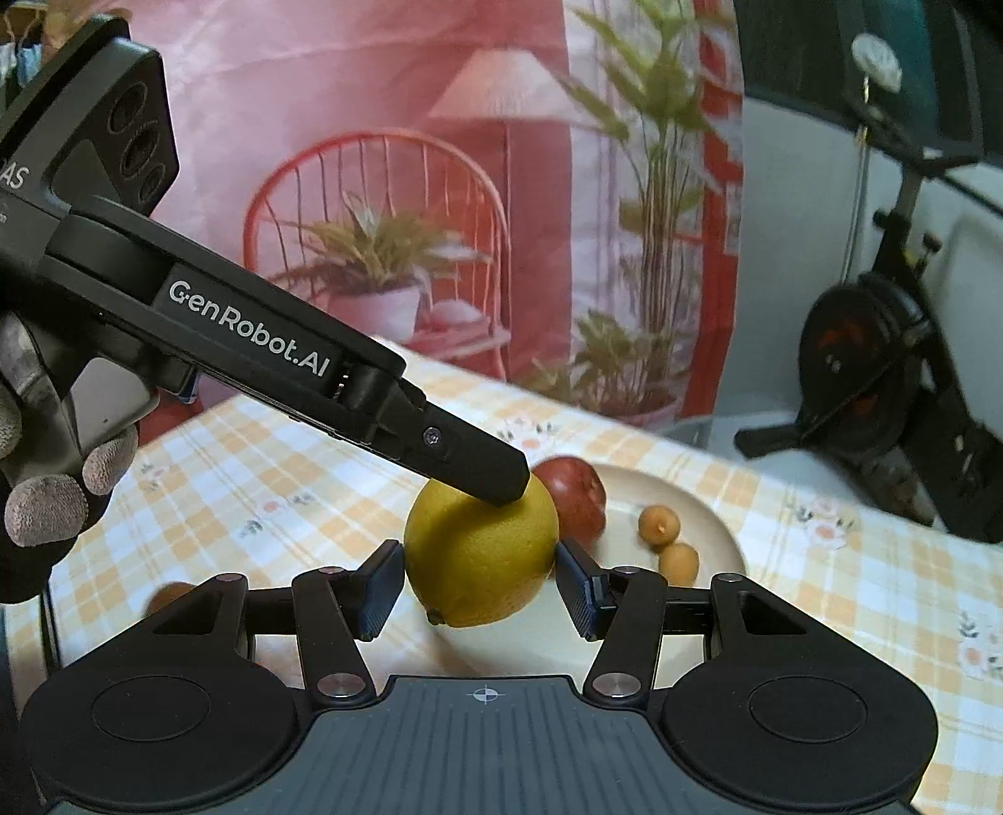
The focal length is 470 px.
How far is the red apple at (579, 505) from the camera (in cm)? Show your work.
Physical size ≈ 5.8 cm
Opposite edges: (558, 456), (595, 542)
Size in pixels = √((595 − 558)² + (542 − 456)²) = 94 px
Distance from the camera = focal length × physical size / size in pixels = 470 × 5.8 / 94 = 29.0 cm
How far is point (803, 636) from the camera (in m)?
0.059
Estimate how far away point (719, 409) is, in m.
1.319
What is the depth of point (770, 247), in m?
1.079
